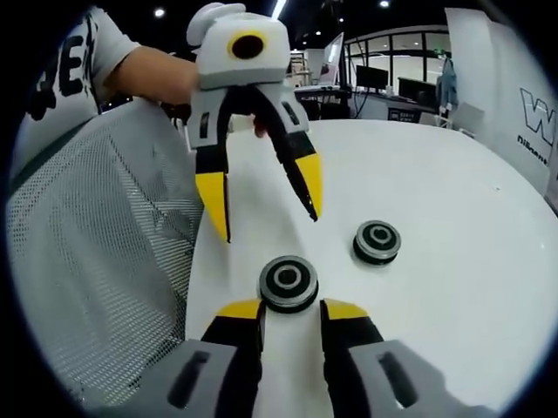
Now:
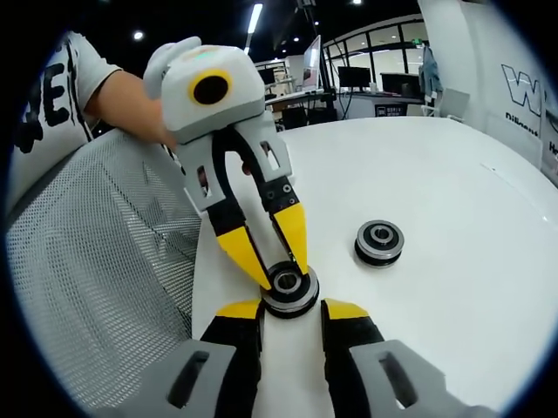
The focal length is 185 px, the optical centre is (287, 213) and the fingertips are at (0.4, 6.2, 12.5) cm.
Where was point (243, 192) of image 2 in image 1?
[245, 172]
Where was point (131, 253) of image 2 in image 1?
[130, 228]
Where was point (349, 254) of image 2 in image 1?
[347, 251]
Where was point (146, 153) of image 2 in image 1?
[156, 128]
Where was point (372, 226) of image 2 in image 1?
[372, 226]
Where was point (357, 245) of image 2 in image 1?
[356, 243]
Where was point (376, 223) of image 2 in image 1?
[375, 223]
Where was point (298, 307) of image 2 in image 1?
[296, 303]
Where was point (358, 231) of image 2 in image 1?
[358, 229]
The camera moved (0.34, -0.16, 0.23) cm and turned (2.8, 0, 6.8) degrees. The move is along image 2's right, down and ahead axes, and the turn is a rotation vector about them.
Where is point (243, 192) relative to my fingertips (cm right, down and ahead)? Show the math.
In image 1: (245, 172)
Lens distortion: small
Corrected for the turn = (245, 172) rotated by (-2.8, 0, -6.8) degrees = (241, 187)
Shift in y = 187 − 192 = -5 px, too small to triangulate
Depth ≈ 27.6 cm
Right of the camera ≈ -6.7 cm
Down from the camera ≈ -3.2 cm
Offset = (right, down, depth) − fingertips = (-6.7, -3.2, 27.6) − (0.4, 6.2, 12.5) = (-7.1, -9.4, 15.1) cm
Would the fingertips close on that exact spot? no
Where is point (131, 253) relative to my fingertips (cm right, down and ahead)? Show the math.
In image 1: (130, 228)
Lens distortion: too large to triangulate
Depth ≈ 13.3 cm
Right of the camera ≈ -15.8 cm
Down from the camera ≈ 4.1 cm
Offset = (right, down, depth) − fingertips = (-15.8, 4.1, 13.3) − (0.4, 6.2, 12.5) = (-16.2, -2.1, 0.8) cm
Would the fingertips close on that exact spot? no
